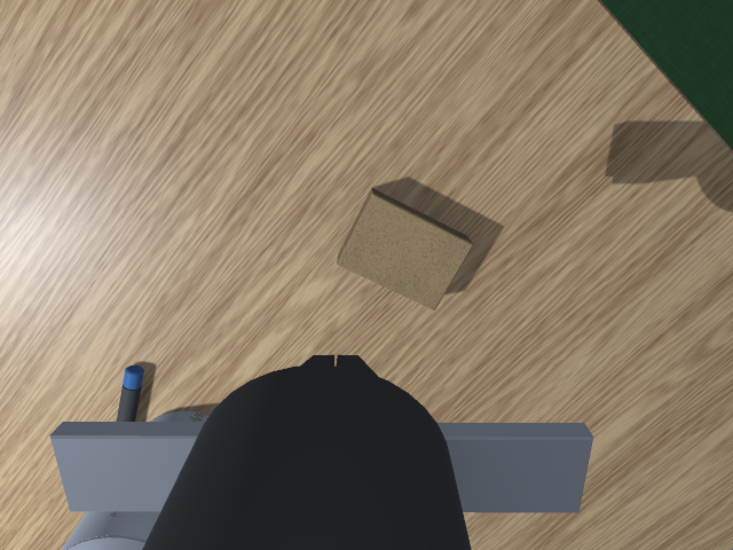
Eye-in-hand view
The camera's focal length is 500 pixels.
Q: Quick sanity check: is the box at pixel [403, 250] closer than 9 cm to the end effector tips?
A: No
Q: The spot at pixel [15, 180]: lateral and vertical shift needed to align the TCP (cm)?
A: The lateral and vertical move bringing the gripper in line with the spot at pixel [15, 180] is 18.9 cm to the left and 3.6 cm up.
Q: Along the approach axis only, how far from the fingertips to the spot at pixel [296, 97] (cm)?
A: Only counting the approach direction, the spot at pixel [296, 97] is forward of the fingertip plane by 14.4 cm.
Q: From the fingertips, how would one move along the gripper's axes to arrive at the spot at pixel [418, 183] (cm)?
A: Getting the fingertips onto the spot at pixel [418, 183] requires moving 4.0 cm to the right, 3.3 cm up and 14.3 cm forward.
Q: how do i move the hand so it points straight at the spot at pixel [296, 97], left/right and up/down
Report lengths in cm.
A: Pointing the fingers straight at the spot at pixel [296, 97] calls for a shift of 2.8 cm to the left and 8.0 cm up.
Q: Checking: how far is the spot at pixel [15, 180] from my camera right now (cm)?
A: The depth at the spot at pixel [15, 180] is 28.2 cm.
